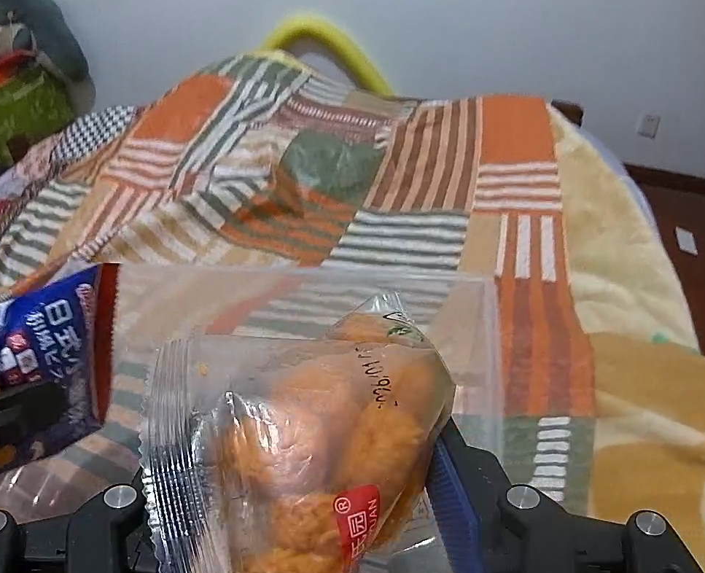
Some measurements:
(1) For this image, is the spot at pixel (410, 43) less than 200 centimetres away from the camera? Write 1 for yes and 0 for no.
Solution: 1
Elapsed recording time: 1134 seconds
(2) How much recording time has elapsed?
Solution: 1134 seconds
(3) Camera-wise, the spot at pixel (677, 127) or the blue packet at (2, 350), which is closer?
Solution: blue packet at (2, 350)
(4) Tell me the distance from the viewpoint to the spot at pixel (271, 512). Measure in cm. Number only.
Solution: 7.5
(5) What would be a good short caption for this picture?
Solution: Gripper with a clear snack packet
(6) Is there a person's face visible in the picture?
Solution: No
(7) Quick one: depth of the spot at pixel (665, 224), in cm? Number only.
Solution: 130.6
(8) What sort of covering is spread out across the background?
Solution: A patchwork-patterned blanket
